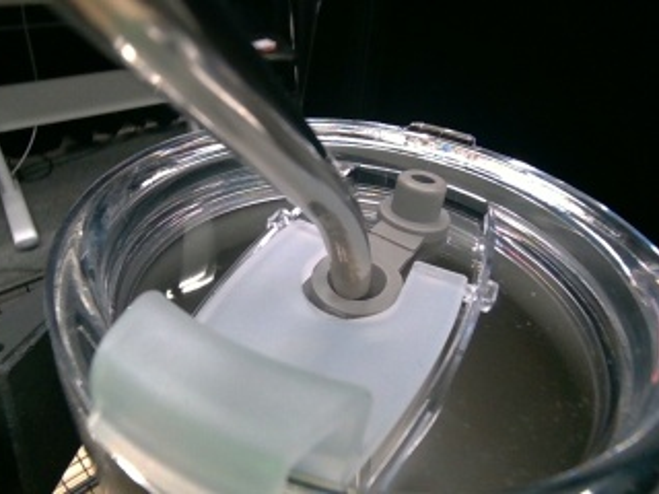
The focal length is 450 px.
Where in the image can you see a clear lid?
(592, 309)

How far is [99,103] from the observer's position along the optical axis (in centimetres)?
179.8

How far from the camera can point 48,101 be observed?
1.660 metres

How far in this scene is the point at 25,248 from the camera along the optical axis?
144.3 centimetres

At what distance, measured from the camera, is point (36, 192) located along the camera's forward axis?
1702 millimetres

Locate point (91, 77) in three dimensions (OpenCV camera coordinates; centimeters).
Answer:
(-95.0, -67.8, 172.7)

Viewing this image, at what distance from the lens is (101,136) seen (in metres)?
2.044

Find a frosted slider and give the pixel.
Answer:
[221,402]

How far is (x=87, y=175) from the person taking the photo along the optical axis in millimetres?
1831

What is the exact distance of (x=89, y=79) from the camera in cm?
172.5

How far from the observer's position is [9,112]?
1.583m

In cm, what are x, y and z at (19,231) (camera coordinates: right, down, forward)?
(-105.2, -5.3, 145.4)

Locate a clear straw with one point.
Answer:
(283,145)
